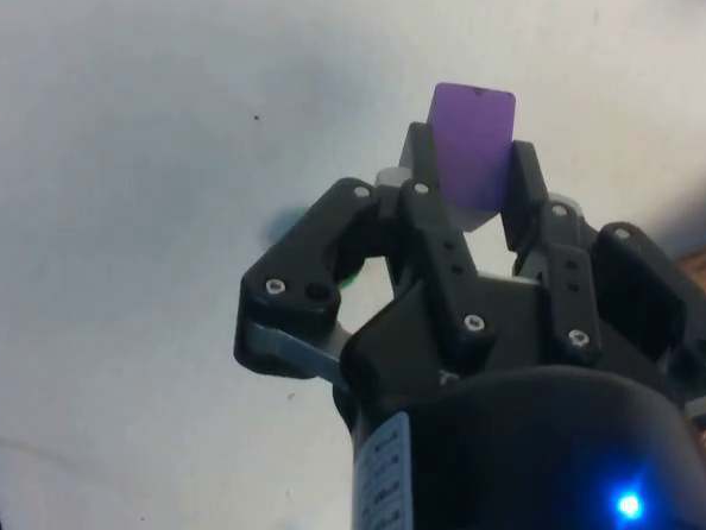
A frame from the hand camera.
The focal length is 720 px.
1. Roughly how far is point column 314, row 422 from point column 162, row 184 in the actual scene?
22.7 cm or so.
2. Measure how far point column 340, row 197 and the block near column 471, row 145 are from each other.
My estimate is 6.1 cm.
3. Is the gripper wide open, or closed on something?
Closed on an object
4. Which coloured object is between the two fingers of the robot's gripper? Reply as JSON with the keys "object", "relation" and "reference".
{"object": "purple block", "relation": "between", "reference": "gripper fingers"}
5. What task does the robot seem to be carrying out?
Picking up or moving an object
